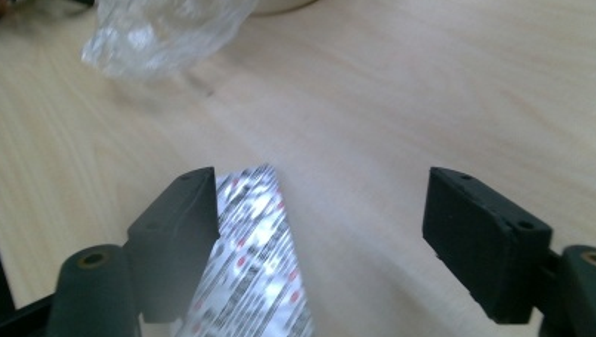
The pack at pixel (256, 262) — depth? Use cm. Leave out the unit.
14.3

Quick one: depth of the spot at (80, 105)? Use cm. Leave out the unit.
23.5

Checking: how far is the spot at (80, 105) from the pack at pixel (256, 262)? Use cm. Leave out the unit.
19.3

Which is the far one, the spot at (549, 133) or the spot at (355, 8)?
spot at (355, 8)

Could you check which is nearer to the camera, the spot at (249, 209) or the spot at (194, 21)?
spot at (249, 209)

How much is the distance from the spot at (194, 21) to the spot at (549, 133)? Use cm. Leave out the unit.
22.8

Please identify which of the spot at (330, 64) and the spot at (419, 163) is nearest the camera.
spot at (419, 163)

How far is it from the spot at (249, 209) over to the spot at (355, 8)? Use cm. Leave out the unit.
18.0

